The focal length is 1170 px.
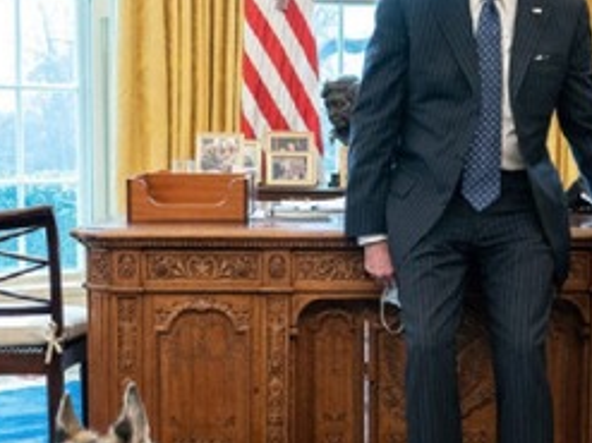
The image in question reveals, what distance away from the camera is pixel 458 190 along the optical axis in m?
2.74

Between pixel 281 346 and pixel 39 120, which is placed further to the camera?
pixel 39 120

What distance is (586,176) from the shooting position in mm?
2998

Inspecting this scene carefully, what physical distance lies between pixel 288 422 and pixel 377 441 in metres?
0.26

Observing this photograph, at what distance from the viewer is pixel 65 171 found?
6905 millimetres

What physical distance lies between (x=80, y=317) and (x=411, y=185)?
1.34m

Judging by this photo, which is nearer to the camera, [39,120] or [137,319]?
[137,319]

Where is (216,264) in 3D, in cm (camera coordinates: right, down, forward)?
(-21, 12, 312)

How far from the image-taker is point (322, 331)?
3174 mm

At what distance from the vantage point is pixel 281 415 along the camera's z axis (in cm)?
314

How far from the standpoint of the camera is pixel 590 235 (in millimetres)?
3081

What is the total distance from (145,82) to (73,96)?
62cm

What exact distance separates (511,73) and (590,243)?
58 centimetres

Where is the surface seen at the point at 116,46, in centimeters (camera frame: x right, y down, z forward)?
(-100, -97, 671)

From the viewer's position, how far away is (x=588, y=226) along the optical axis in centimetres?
326

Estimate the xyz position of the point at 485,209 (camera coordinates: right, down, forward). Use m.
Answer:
(0.45, -0.03, 2.74)

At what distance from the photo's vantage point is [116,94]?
21.9 ft

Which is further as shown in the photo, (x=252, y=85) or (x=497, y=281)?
(x=252, y=85)

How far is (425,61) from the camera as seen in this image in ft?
9.05

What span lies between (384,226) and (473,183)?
0.24 meters

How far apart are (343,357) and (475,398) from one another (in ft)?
1.24
